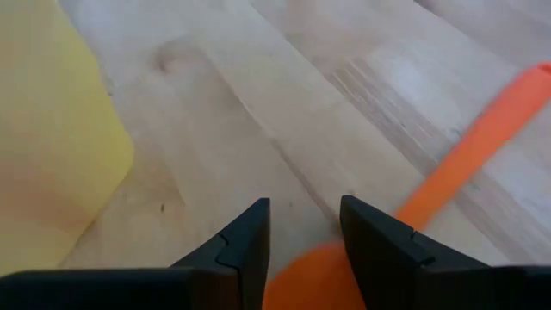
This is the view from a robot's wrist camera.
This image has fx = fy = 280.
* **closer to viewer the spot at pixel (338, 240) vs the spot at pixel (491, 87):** The spot at pixel (338, 240).
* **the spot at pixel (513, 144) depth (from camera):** 116 mm.
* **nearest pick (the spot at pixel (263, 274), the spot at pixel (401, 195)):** The spot at pixel (263, 274).
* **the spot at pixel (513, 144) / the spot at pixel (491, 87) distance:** 31 mm.
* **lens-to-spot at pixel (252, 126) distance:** 123 mm.
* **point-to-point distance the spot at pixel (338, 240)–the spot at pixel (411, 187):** 36 mm.
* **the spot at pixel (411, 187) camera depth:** 109 mm.
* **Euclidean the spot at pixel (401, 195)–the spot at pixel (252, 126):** 67 mm.
